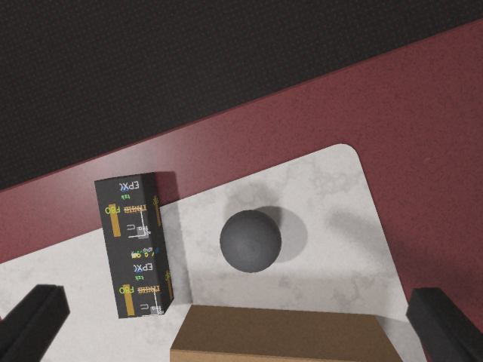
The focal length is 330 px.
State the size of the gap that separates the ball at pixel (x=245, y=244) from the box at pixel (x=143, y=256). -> about 47mm
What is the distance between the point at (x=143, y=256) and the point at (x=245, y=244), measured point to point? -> about 76mm
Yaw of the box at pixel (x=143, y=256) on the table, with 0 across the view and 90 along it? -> about 82 deg
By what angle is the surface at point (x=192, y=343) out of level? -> about 90 deg
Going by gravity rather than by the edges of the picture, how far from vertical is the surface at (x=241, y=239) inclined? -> about 67 deg
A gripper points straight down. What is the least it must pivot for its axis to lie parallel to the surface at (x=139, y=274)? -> about 90 deg
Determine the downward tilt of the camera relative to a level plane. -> about 82 deg
